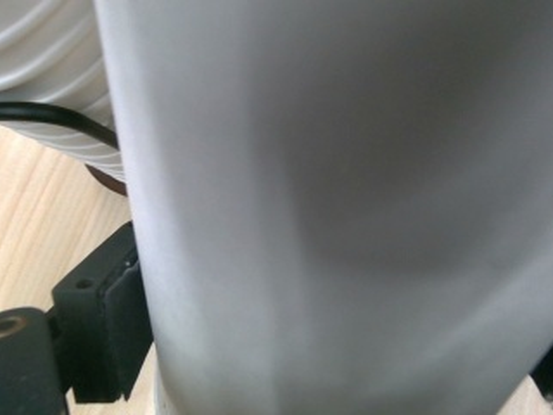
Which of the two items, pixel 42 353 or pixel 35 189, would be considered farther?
pixel 35 189

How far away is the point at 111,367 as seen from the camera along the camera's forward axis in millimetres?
61

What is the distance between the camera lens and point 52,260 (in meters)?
0.251

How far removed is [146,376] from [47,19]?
20.3 centimetres

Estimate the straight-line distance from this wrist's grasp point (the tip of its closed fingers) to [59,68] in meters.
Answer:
0.100

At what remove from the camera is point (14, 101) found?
0.416ft

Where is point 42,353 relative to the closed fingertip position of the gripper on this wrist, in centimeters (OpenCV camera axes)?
(-4.2, 1.2, -6.4)

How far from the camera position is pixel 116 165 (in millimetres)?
199

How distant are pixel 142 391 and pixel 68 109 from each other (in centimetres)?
17.7

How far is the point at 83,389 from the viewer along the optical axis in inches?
2.46

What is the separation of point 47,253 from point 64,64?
171mm

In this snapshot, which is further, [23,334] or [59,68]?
[59,68]

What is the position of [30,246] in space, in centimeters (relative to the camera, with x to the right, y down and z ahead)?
(-16.6, 2.6, 25.4)

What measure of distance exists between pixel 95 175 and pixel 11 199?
6.8 cm

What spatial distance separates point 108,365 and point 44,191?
0.803ft

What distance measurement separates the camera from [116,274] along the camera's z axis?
6.3 cm

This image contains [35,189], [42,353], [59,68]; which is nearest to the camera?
[42,353]

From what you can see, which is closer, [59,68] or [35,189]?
[59,68]

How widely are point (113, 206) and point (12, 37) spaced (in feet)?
0.522

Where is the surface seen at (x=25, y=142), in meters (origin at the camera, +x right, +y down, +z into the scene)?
(-0.181, -0.047, 0.271)

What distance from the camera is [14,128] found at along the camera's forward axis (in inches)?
5.99

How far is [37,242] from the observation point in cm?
25.4

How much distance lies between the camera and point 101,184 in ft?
0.847

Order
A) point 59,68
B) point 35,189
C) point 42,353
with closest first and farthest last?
point 42,353, point 59,68, point 35,189

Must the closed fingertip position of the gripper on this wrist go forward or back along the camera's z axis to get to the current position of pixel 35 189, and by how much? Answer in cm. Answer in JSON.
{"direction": "forward", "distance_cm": 14.9}

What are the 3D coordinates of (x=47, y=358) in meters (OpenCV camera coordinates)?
(-0.030, 0.020, 0.049)
